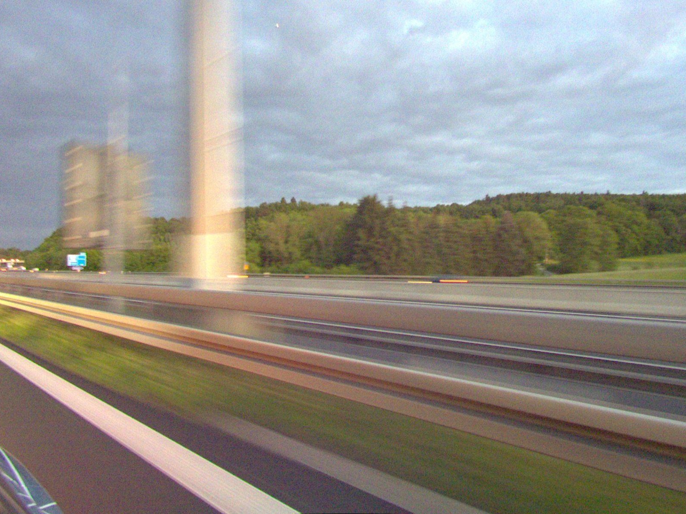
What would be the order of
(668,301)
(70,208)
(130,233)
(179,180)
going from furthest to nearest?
1. (668,301)
2. (130,233)
3. (70,208)
4. (179,180)

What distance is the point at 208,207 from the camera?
7.45 metres

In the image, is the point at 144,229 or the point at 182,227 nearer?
the point at 182,227

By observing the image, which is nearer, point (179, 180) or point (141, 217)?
point (179, 180)

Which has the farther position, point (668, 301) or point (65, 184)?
point (668, 301)

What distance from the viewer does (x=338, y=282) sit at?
28.5 meters

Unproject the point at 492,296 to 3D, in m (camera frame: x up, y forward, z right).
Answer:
(-1.69, 18.67, 6.58)

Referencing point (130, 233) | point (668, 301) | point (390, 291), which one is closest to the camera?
point (130, 233)

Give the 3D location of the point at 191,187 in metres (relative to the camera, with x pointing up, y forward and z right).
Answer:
(1.22, 7.78, -2.74)

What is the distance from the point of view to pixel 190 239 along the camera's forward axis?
25.7ft

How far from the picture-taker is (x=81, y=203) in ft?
33.9

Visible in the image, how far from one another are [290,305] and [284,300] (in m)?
0.16

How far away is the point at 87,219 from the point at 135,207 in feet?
4.02

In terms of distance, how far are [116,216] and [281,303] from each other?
521 centimetres

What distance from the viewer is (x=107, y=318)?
16.2 m

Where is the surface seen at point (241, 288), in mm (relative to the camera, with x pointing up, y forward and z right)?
(-2240, 31577, -7442)

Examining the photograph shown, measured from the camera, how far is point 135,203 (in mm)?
11301

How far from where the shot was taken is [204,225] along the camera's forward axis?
748 centimetres

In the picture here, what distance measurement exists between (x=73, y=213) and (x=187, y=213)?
4154mm

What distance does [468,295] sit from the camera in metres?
19.4

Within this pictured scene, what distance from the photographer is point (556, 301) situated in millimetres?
16841

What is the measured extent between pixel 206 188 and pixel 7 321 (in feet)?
27.2

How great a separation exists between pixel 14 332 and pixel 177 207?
5323mm
